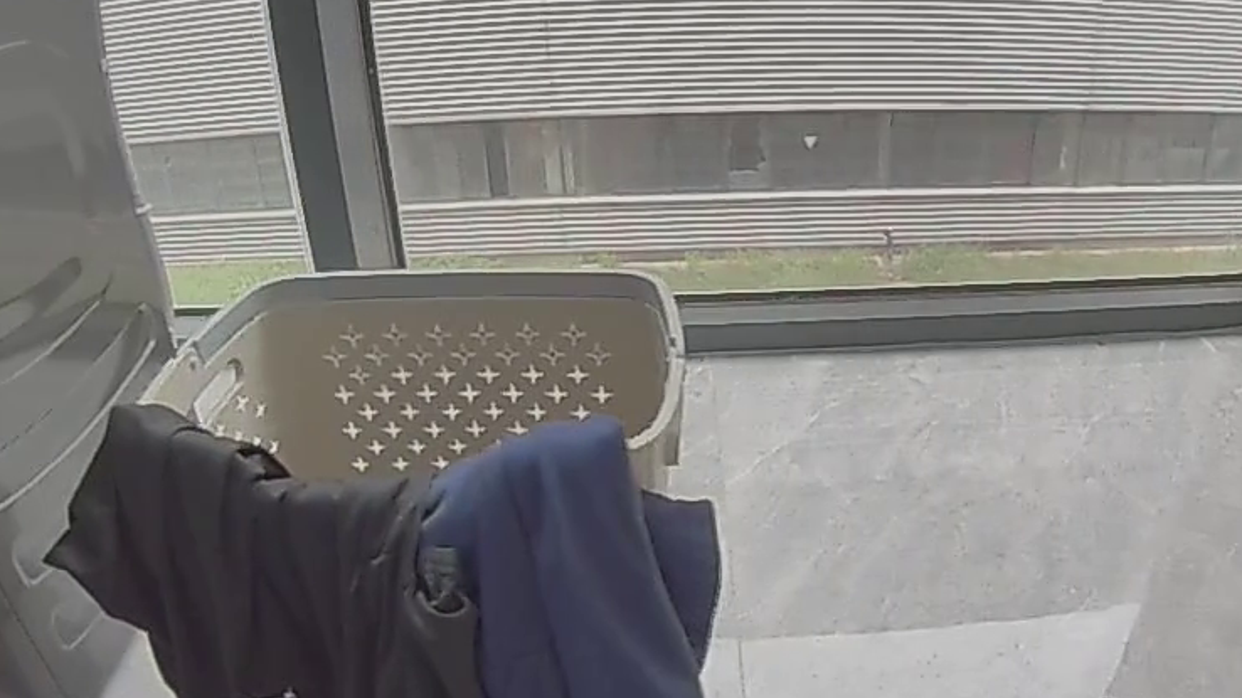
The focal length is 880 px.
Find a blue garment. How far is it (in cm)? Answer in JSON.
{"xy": [588, 574], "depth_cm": 48.6}
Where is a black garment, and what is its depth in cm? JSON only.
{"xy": [261, 584], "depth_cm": 50.4}
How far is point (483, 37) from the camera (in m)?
1.162
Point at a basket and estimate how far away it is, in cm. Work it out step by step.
Position in the image: (352, 377)
Opposite edges: (166, 367), (681, 380)
Size in pixels = sqrt((681 - 166)^2 + (380 - 367)^2) = 515 px
Physical size: about 40.8 cm
Distance from the camera = focal length * physical size / size in pixels = 880 * 40.8 / 515 = 69.7 cm
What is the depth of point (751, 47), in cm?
117.8
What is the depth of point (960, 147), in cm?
124.7
